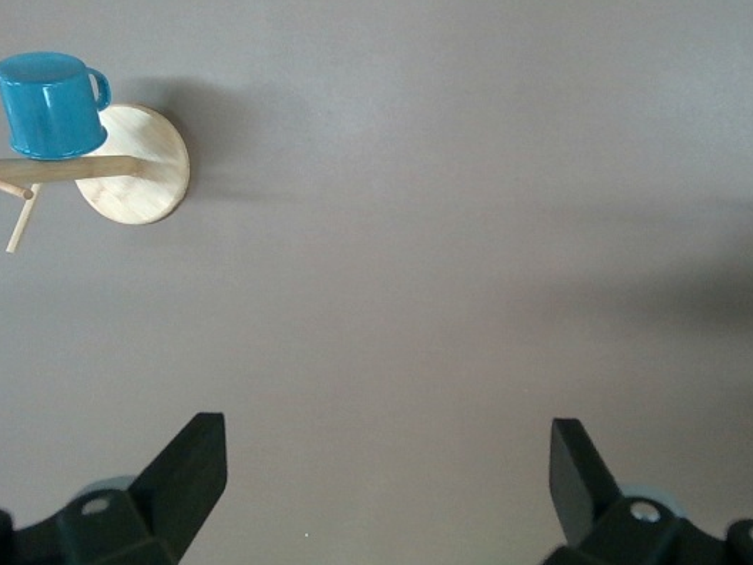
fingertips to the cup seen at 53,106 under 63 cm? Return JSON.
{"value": true}
